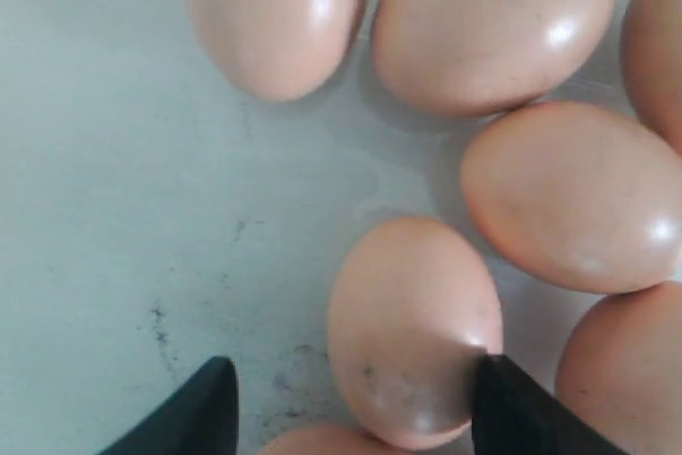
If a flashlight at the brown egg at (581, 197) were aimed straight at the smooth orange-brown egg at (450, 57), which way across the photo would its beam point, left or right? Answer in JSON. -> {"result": "left"}
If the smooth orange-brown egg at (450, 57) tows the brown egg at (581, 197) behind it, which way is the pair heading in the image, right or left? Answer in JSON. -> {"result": "left"}
